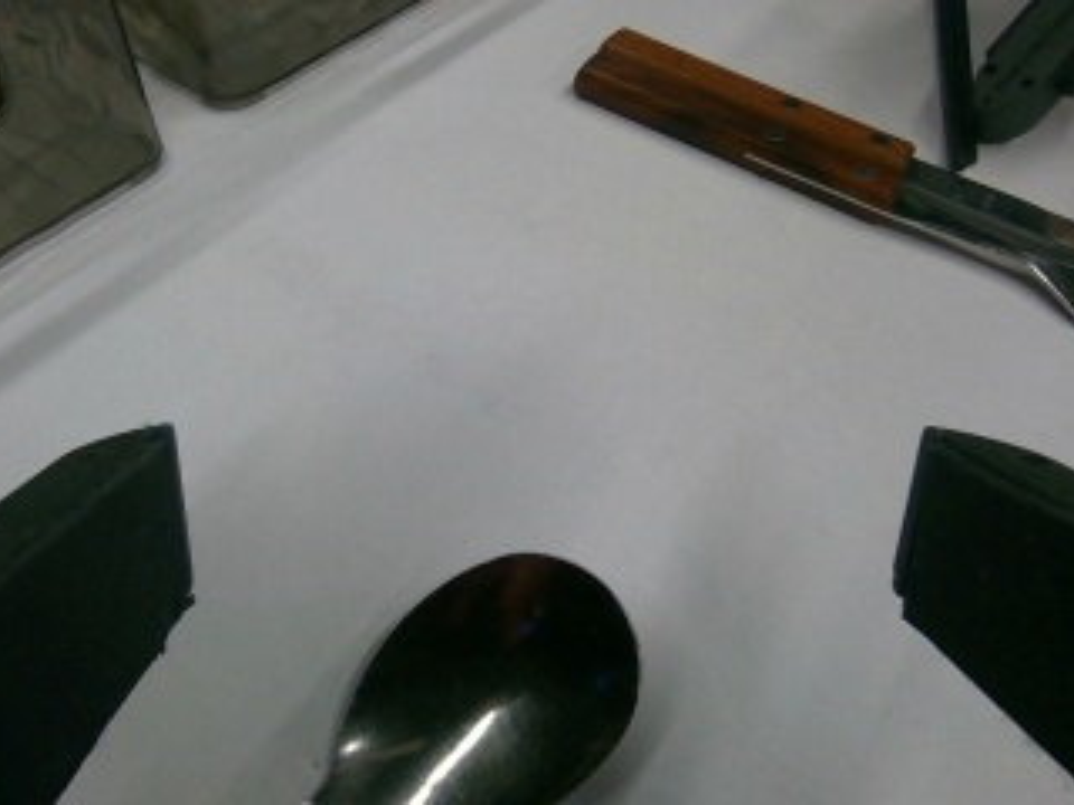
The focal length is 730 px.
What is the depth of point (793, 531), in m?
0.144
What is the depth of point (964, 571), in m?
0.074
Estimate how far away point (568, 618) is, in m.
0.114
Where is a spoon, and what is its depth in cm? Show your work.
Pixel: (498, 685)
Opposite edges: (360, 679), (636, 679)
Apparent size = 636 - 360 = 276 px
Physical size ≈ 4.2 cm
Distance = focal length * physical size / apparent size = 730 * 4.2 / 276 = 11.1 cm
